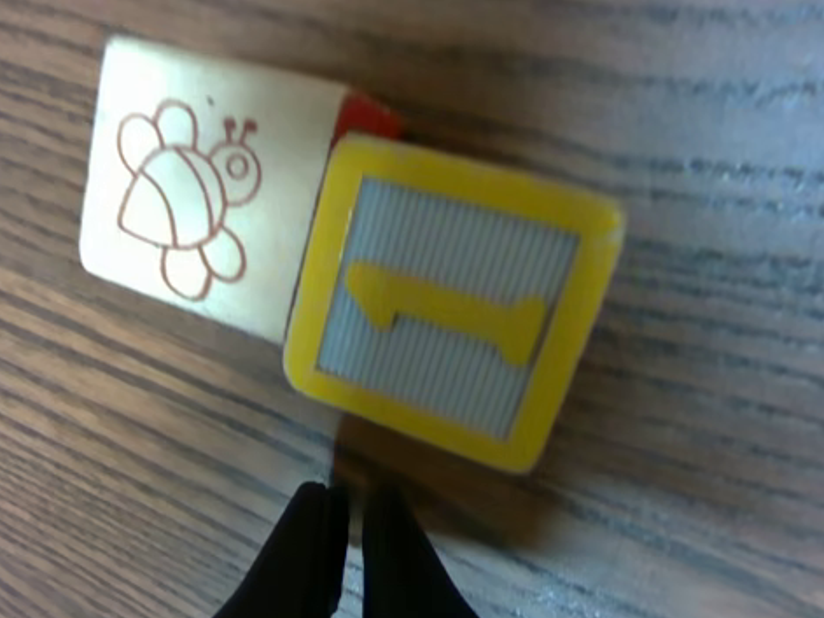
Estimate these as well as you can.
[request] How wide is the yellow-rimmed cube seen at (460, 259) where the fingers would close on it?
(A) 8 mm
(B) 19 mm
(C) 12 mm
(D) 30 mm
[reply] D
